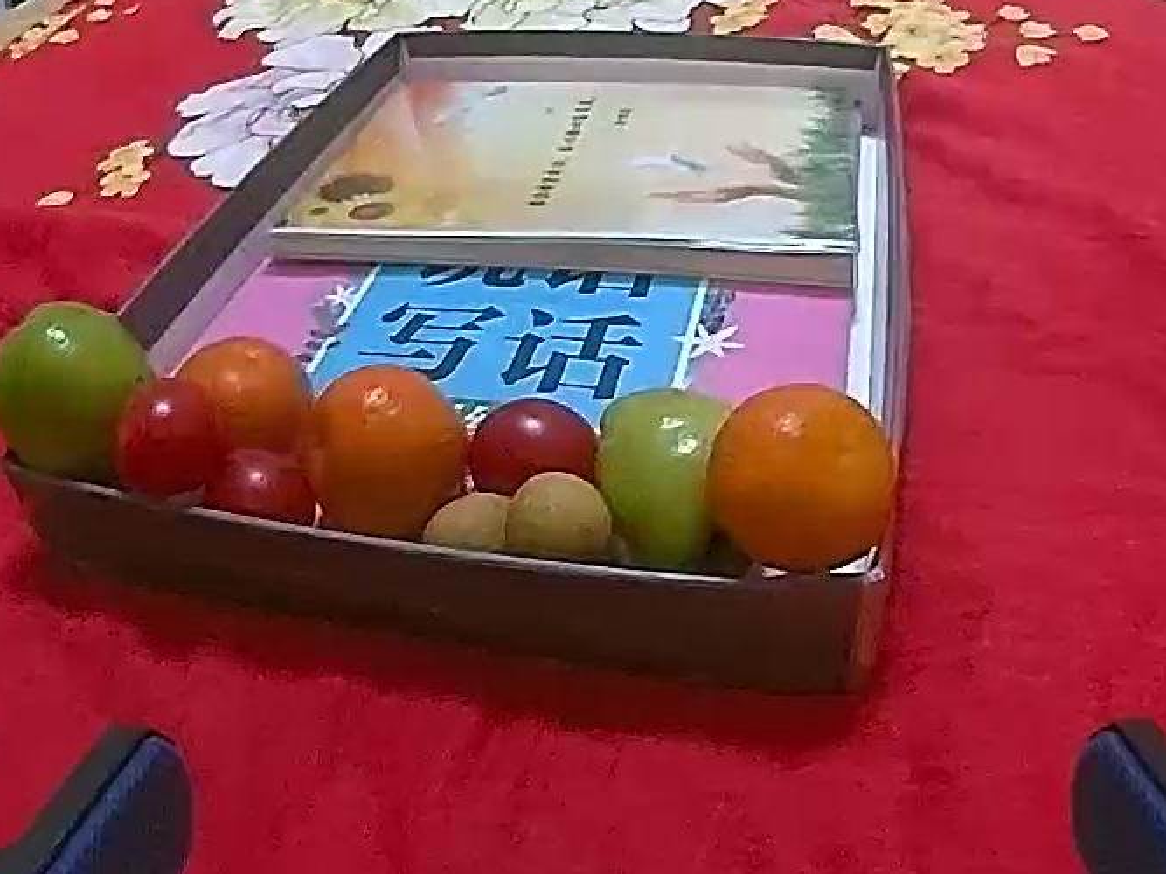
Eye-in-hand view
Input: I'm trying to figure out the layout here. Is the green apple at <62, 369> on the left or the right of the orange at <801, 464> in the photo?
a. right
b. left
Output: b. left
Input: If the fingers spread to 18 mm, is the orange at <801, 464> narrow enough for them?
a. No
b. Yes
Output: a. No
